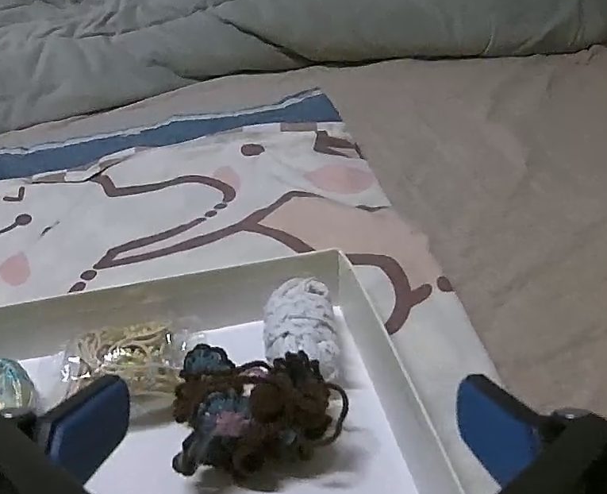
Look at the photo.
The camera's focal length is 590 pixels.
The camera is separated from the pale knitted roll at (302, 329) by 35 cm.
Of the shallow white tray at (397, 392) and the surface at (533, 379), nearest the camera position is the shallow white tray at (397, 392).
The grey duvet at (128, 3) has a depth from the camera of 76 cm.
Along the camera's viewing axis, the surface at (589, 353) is 40 cm out.
